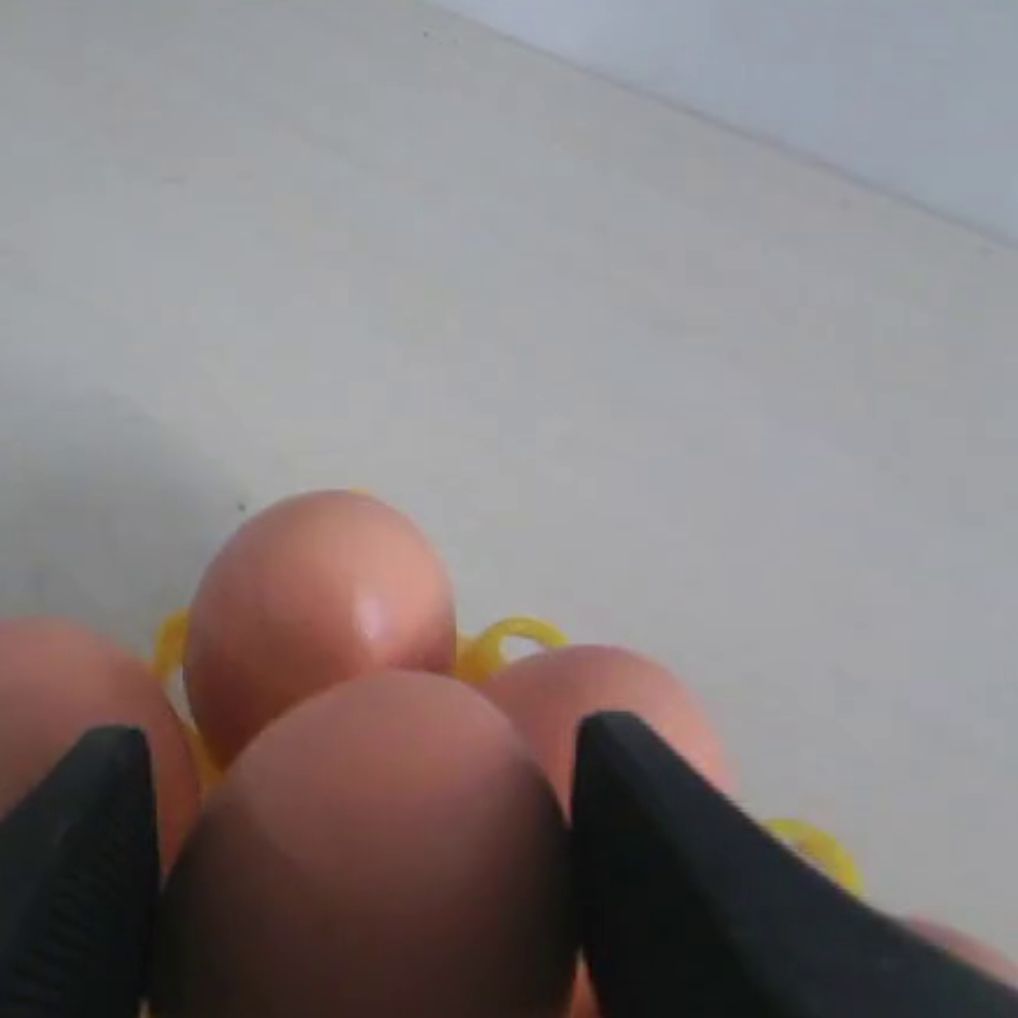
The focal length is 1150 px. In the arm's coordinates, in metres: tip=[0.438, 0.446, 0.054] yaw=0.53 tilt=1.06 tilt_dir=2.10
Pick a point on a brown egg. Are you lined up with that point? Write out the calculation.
Brown egg: pixel (373, 869)
Going straight down, the gripper lands at: (359, 811)
Gap right in the picture ≈ 0.001 m
Gap up in the picture ≈ -0.012 m
Picture right, in the arm's axes = (cos(yaw), sin(yaw)) = (cos(0.53), sin(0.53)) = (0.863, 0.506)
Picture up, in the arm's axes = (-sin(yaw), cos(yaw)) = (-0.506, 0.863)
Move = gap right × picture right + gap up × picture up = 0.001 × (0.863, 0.506) + (-0.012) × (-0.506, 0.863) = (0.007, -0.010) m
Target = tip + move = (0.438, 0.446) + (0.007, -0.010) = (0.445, 0.436) m
Length of the move = √(0.007² + (-0.010)²) = 0.012 m
Lined up (within 0.02 m)? 0.012 < 0.02, so yes
